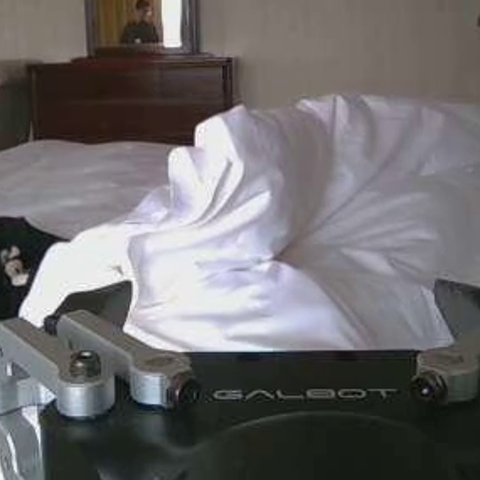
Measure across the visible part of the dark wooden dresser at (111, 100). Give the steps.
Physical span ≈ 112.7 cm
Edge pixels: (32, 100), (233, 100)
Span in pixels = 233 - 32 = 201 px
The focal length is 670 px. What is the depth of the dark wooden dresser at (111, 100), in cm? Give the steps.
Depth = focal length * physical span / span in pixels = 670 * 112.7 / 201 = 375.7 cm
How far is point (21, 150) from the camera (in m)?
2.048
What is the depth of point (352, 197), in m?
0.945
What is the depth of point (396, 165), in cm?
106.2
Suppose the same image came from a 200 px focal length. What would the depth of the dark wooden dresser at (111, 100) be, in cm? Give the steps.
Depth = focal length * physical span / span in pixels = 200 * 112.7 / 201 = 112.1 cm
